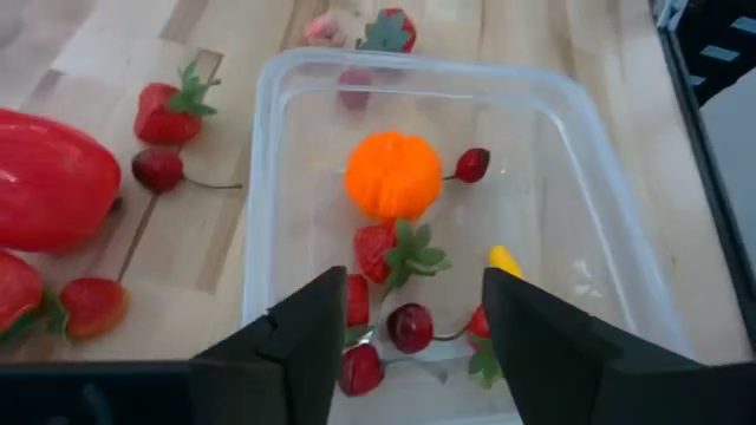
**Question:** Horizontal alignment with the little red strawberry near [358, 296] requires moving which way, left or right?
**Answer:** Left.

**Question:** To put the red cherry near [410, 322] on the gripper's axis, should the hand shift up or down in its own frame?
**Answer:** Down.

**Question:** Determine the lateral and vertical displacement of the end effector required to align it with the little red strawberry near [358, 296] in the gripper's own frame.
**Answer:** 2.1 centimetres to the left and 3.8 centimetres down.

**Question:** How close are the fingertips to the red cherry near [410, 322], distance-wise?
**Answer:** 7.9 centimetres.

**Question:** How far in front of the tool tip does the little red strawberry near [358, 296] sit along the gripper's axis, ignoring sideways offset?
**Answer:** 5.3 centimetres.

